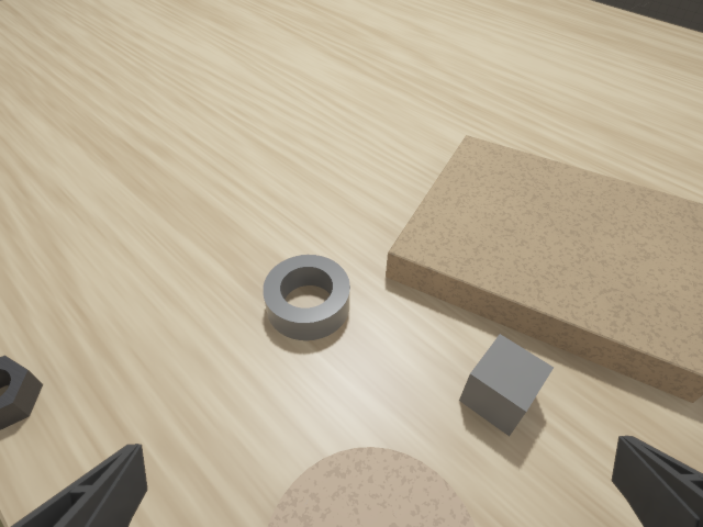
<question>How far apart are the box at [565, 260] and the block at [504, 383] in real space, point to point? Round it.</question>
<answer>It comes to 10 centimeters.</answer>
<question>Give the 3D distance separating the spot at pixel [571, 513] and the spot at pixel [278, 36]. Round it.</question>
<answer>It's about 55 centimeters.</answer>
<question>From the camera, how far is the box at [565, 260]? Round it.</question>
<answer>29 centimeters, roughly.</answer>
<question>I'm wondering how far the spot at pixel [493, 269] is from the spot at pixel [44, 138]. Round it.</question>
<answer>Looks like 40 centimeters.</answer>
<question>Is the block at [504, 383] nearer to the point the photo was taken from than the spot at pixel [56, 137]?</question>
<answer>yes</answer>
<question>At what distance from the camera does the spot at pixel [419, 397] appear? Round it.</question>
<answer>The camera is 26 centimeters from the spot at pixel [419, 397].</answer>
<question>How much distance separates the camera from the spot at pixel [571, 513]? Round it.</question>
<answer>22 centimeters, roughly.</answer>
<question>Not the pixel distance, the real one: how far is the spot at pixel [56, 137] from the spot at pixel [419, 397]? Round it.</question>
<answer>I get 39 centimeters.</answer>
